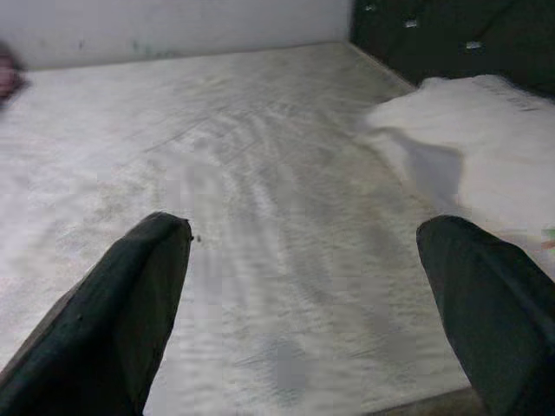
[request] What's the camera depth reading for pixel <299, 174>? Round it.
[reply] roughly 30 inches
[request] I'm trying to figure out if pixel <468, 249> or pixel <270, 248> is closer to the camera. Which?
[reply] pixel <468, 249>
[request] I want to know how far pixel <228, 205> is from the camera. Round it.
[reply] roughly 27 inches
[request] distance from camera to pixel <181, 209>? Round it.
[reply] roughly 27 inches
